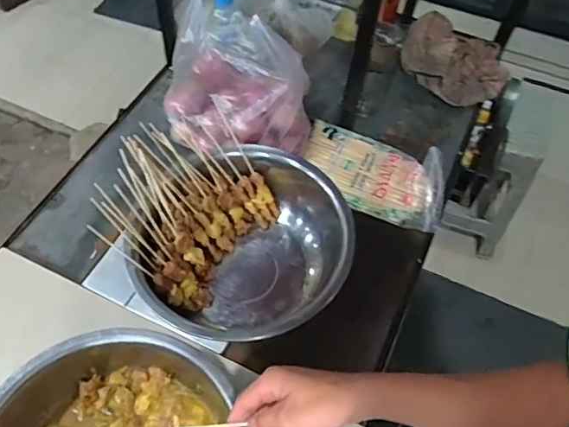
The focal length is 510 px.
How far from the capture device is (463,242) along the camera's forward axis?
1776 mm

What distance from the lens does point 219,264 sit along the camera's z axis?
0.773m

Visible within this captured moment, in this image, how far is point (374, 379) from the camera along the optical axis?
1.488 feet

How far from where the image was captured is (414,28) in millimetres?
1109

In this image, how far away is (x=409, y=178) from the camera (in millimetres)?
858

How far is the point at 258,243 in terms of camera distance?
789 millimetres

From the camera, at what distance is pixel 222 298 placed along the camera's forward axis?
2.427 feet

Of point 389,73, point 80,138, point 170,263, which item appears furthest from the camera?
point 80,138

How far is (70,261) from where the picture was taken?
2.556ft

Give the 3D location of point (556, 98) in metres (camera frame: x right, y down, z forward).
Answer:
(1.222, -0.514, 2.367)

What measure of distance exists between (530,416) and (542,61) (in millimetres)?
2323

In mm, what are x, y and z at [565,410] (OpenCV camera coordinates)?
(231, 162, 423)

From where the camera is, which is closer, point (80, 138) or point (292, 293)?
point (292, 293)

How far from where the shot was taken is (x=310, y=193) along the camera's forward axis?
853 mm

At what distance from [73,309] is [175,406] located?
229 millimetres

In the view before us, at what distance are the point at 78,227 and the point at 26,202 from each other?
1202 mm

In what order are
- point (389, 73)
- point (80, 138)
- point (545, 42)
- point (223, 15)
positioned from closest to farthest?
point (223, 15)
point (389, 73)
point (80, 138)
point (545, 42)

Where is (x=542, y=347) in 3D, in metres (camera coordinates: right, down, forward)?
(0.762, 0.399, 1.528)

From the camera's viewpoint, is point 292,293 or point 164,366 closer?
point 164,366

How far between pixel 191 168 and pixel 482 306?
1.236 m

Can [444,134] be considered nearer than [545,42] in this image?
Yes

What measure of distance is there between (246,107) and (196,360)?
1.379 feet

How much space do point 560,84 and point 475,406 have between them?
7.749 feet
